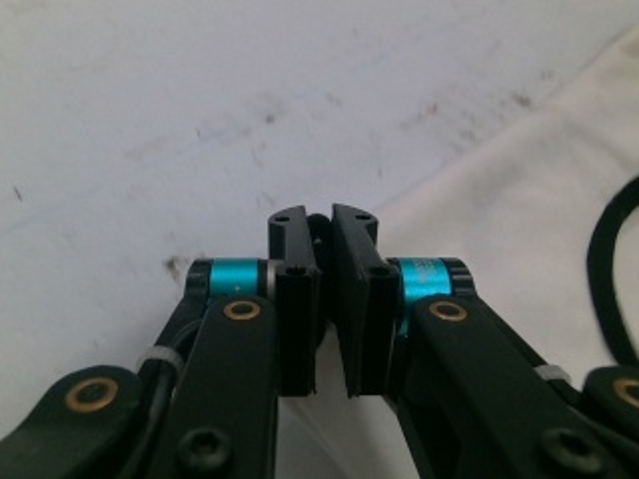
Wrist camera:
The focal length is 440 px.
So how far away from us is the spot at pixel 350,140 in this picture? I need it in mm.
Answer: 177mm.
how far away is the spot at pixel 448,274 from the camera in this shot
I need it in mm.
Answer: I'd estimate 89mm.
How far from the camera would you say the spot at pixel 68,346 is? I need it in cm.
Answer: Approximately 11.1cm.
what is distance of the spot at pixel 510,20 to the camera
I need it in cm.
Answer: Roughly 26.1cm from the viewpoint.
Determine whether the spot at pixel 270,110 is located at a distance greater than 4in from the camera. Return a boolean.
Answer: True
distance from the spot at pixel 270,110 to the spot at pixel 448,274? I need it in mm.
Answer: They're about 116mm apart.
